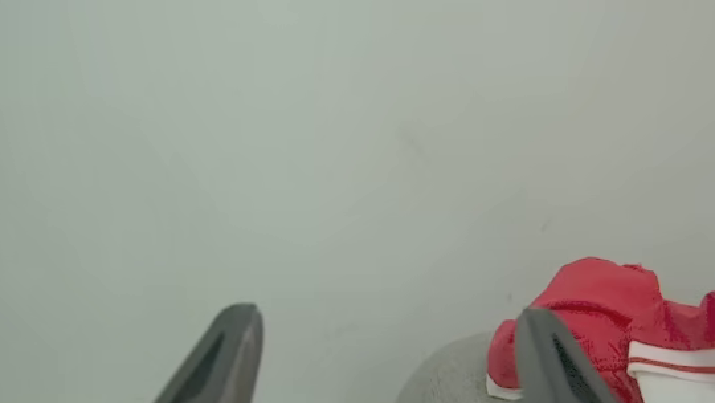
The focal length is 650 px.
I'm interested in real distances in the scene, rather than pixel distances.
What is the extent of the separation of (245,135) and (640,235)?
0.44 metres

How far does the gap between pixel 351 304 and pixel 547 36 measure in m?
0.35

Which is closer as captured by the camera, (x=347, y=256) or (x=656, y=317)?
(x=656, y=317)

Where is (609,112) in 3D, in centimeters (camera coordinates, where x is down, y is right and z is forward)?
(-9.2, 25.8, 66.8)

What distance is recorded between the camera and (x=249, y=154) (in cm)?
67.2

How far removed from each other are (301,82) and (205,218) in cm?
17.2

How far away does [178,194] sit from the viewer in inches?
26.88

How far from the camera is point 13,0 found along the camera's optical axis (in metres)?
0.63

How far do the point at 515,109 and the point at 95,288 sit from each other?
484mm

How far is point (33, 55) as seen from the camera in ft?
2.10

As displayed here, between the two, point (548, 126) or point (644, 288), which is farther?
point (548, 126)

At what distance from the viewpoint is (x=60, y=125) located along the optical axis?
660 millimetres

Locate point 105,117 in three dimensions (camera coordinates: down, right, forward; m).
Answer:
(-0.080, -0.246, 0.659)

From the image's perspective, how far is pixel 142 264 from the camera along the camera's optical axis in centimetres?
70.3

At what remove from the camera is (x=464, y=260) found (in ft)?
2.34

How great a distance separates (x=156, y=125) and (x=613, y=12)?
0.46 m

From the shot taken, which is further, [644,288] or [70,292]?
[70,292]

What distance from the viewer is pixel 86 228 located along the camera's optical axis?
690mm

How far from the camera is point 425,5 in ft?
2.09

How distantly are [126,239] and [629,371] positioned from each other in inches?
21.59

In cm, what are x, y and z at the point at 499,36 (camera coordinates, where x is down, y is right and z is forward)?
(-15.9, 13.7, 64.5)
